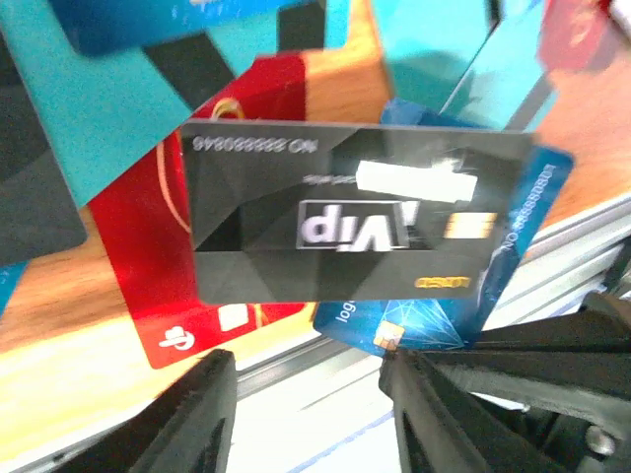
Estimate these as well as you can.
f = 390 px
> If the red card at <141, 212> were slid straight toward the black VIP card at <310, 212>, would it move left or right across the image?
right
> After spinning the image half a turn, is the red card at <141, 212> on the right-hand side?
yes
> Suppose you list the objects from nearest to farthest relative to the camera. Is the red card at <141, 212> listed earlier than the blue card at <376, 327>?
yes
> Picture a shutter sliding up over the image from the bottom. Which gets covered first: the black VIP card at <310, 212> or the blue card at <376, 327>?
the blue card
